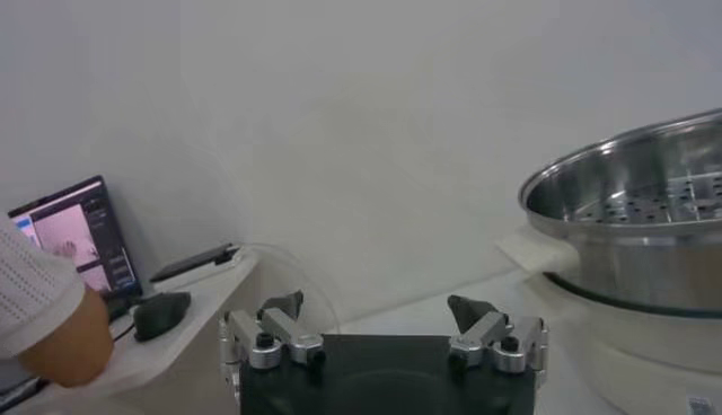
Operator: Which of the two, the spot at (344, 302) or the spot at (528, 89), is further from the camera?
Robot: the spot at (344, 302)
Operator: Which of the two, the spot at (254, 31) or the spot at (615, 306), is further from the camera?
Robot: the spot at (254, 31)
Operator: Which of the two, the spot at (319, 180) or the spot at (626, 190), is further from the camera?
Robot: the spot at (319, 180)
